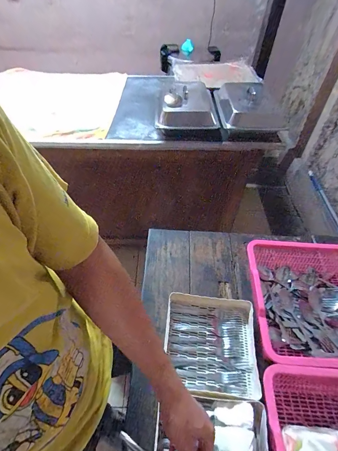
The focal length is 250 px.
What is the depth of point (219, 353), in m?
0.588
